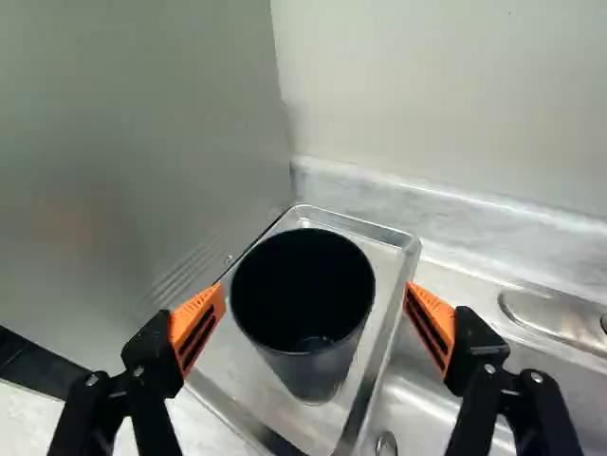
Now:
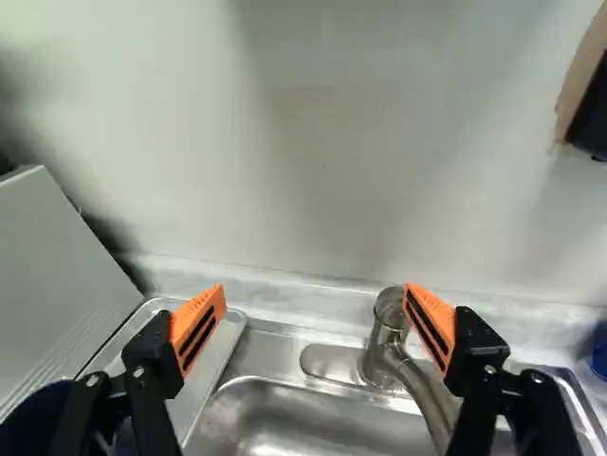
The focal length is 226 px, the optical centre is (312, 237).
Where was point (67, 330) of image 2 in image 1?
[242, 205]
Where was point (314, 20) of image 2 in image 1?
out of view
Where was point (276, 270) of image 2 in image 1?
[474, 189]
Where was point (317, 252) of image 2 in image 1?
[567, 164]
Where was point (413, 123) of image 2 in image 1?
out of view
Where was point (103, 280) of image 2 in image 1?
[274, 164]
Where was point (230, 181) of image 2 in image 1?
[495, 32]
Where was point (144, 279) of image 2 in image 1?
[291, 185]
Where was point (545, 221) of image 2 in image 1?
out of view
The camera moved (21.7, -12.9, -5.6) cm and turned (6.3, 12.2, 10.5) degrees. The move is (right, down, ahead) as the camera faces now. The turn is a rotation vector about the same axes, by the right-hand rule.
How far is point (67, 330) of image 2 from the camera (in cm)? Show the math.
Match in image 1: (242, 205)
Lens distortion: too large to triangulate
Estimated depth: about 33.7 cm
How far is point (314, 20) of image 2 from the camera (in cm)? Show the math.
Match in image 1: out of view, so can't triangulate
Estimated depth: about 20.5 cm
